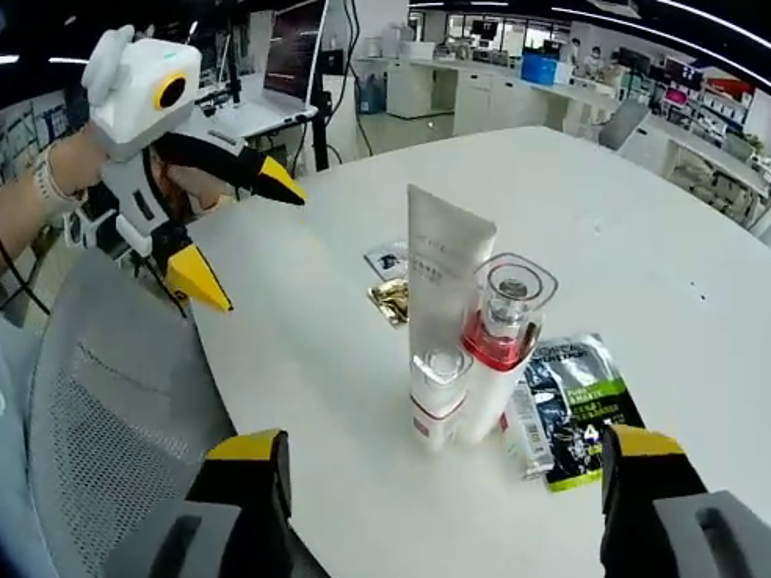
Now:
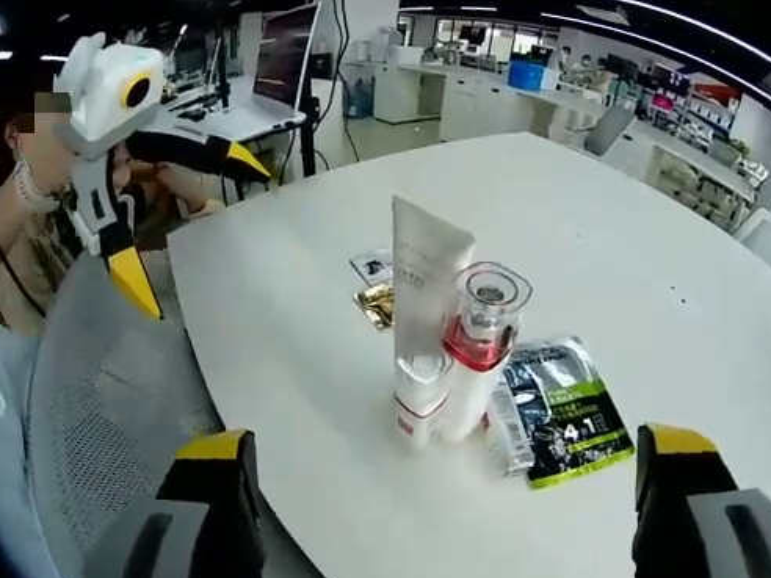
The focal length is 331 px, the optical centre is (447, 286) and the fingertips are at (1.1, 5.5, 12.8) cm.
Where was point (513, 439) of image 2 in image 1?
[532, 441]
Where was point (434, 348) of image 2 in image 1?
[453, 346]
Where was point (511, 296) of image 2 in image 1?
[535, 291]
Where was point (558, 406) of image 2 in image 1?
[578, 406]
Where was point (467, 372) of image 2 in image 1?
[487, 371]
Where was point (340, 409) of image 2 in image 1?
[354, 409]
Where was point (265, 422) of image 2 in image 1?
[282, 421]
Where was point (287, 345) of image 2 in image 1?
[300, 342]
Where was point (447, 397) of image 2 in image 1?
[465, 397]
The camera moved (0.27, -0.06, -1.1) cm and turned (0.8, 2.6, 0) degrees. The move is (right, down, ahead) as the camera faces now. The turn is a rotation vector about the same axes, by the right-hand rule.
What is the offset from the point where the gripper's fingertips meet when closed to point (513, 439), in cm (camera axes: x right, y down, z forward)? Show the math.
Match in image 1: (532, 441)
Lens distortion: too large to triangulate
Estimated depth ≈ 24.2 cm
Right of the camera ≈ 5.3 cm
Down from the camera ≈ 12.3 cm
Offset = (right, down, depth) - fingertips = (5.3, 12.3, 24.2) - (1.1, 5.5, 12.8) = (4.2, 6.8, 11.4) cm
If I closed now, would that point be between the fingertips? no
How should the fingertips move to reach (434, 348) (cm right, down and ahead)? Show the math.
Match in image 1: (453, 346)
Lens distortion: small
With the camera's turn undone = (453, 346) rotated by (-0.8, -2.6, 0) degrees = (438, 351)
Shift in x = 438 - 434 = 4 px, too small to triangulate
Estimated depth ≈ 19.5 cm
Right of the camera = (x - centre x) × depth / focal length = (434 - 447) × 19.5 / 331 = -0.8 cm
Down from the camera = (y - centre y) × depth / focal length = (348 - 286) × 19.5 / 331 = 3.7 cm
Offset = (right, down, depth) - fingertips = (-0.8, 3.7, 19.5) - (1.1, 5.5, 12.8) = (-1.9, -1.8, 6.7) cm
If I closed now, would that point be between the fingertips? no
